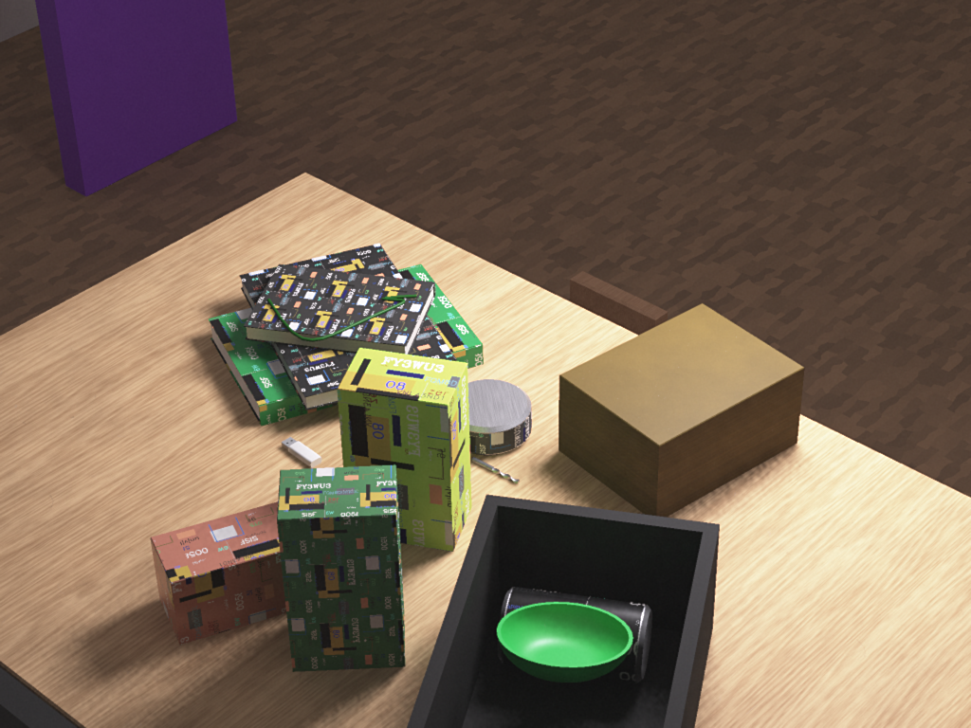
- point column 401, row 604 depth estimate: 5.5 ft
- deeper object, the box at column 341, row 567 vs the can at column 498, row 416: The can
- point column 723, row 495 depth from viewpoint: 6.2 ft
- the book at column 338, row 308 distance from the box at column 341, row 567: 1.5 ft
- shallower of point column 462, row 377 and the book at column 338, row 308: Point column 462, row 377
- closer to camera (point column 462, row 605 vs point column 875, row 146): Point column 462, row 605
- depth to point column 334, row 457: 6.4 ft
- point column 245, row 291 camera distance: 7.0 ft
